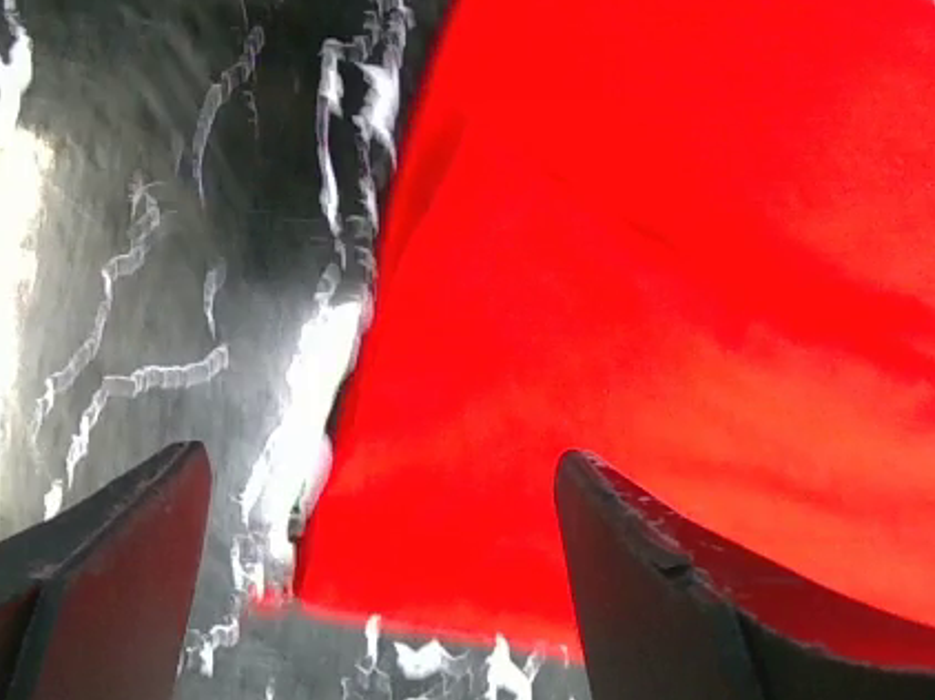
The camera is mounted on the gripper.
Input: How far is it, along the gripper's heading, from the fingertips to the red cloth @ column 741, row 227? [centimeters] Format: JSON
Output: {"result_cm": 10.0}
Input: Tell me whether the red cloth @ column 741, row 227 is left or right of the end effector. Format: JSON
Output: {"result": "right"}
